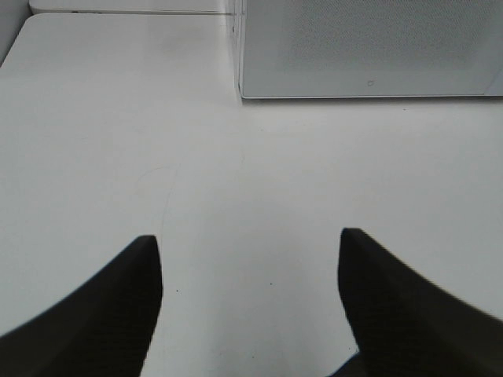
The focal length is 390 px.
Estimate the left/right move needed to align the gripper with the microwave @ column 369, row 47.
I'd say 14.3 cm to the right.
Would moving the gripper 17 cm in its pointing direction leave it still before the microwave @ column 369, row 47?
Yes
